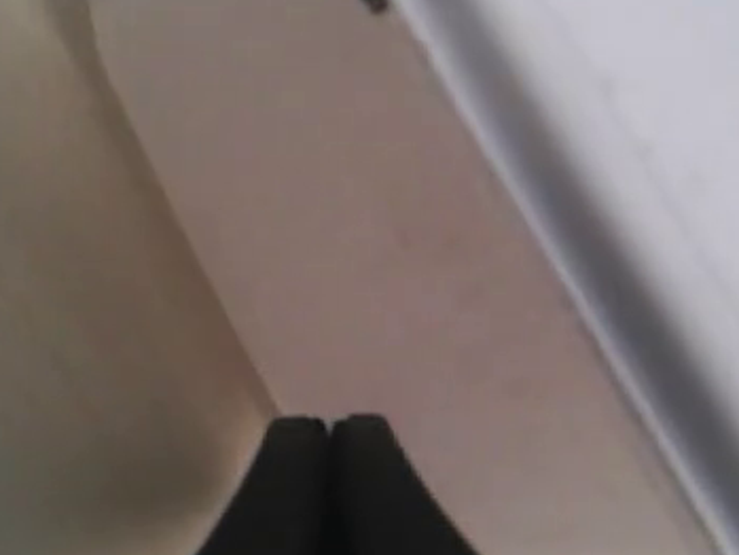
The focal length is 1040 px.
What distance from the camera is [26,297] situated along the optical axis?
13.6 cm

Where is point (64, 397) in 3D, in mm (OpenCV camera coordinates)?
(-39, 15, 135)

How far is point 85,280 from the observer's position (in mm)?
142

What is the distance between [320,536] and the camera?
0.311ft

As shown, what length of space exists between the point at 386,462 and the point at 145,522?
0.151 feet

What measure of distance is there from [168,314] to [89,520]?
31 millimetres

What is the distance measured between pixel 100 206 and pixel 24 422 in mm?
34

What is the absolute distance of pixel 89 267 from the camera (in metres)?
0.143

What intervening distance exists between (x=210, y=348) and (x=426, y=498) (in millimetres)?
62

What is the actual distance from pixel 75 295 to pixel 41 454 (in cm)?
2.2

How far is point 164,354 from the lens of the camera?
0.479ft

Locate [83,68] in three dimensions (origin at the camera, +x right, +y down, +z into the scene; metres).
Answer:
(-0.043, -0.032, 0.155)

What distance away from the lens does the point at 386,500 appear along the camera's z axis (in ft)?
0.316

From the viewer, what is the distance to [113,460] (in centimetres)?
13.6

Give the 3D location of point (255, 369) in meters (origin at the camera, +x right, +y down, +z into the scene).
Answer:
(-0.017, 0.014, 0.156)

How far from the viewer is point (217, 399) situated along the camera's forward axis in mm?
150

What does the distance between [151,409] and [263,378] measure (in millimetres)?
19

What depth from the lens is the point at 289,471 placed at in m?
0.102
